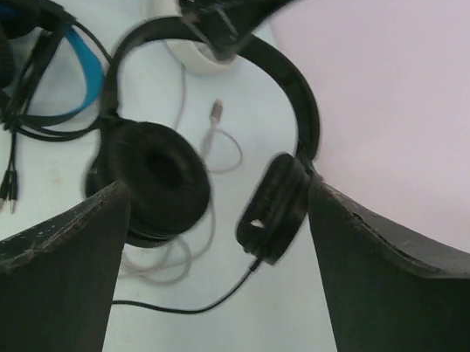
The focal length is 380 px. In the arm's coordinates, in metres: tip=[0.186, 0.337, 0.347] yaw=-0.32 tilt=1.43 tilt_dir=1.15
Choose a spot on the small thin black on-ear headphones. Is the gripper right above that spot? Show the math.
Small thin black on-ear headphones: at (147, 159)
Spot straight below the gripper: (156, 220)
Error right in the image: about -0.008 m
Error up in the image: about 0.032 m
Image right, in the arm's axes = (cos(yaw), sin(yaw)) = (cos(-0.32), sin(-0.32)) = (0.949, -0.315)
Image up, in the arm's axes = (-sin(yaw), cos(yaw)) = (0.315, 0.949)
Move = error right * image right + error up * image up = -0.008 * (0.949, -0.315) + 0.032 * (0.315, 0.949) = (0.002, 0.033) m
New position = tip + move = (0.186, 0.337) + (0.002, 0.033) = (0.188, 0.370) m
Length of the move = sqrt(0.002^2 + 0.033^2) = 0.033 m
Lined up (within 0.02 m)? 0.033 >= 0.02, so no
